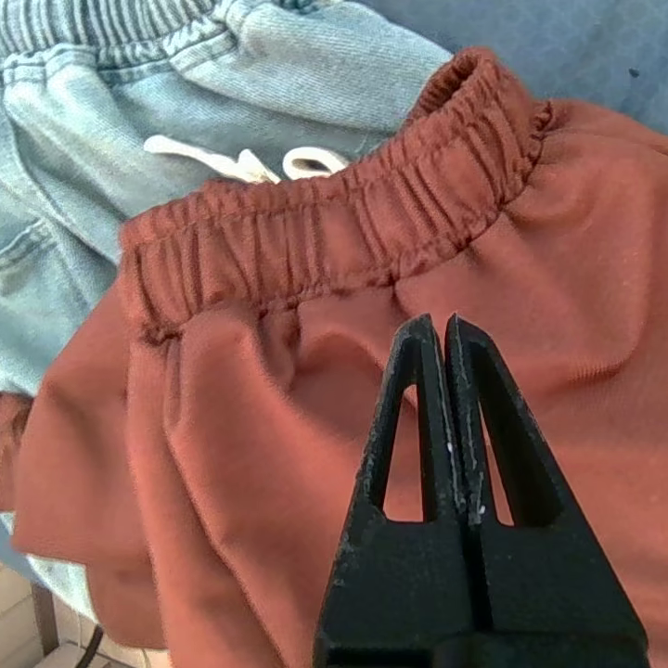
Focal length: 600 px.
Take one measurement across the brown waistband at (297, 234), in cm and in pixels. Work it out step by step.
Real size: about 14.7 cm
Edge pixels: (131, 318), (548, 108)
Size in pixels = sqrt((548 - 131)^2 + (318 - 108)^2) = 467 px
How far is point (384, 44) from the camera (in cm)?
20.7
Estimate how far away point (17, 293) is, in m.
0.303
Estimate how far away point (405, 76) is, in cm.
20.5
